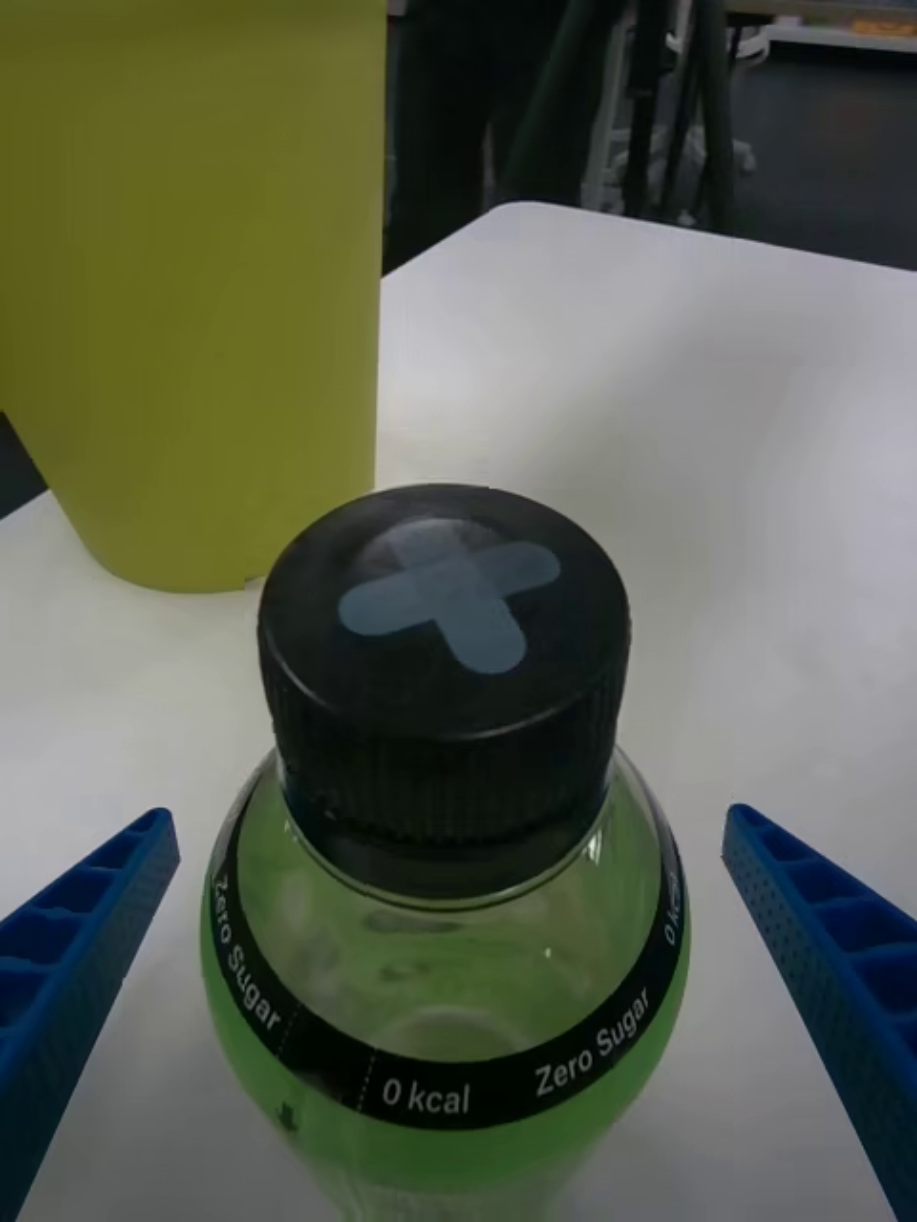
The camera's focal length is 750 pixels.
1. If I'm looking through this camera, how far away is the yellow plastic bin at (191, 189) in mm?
226
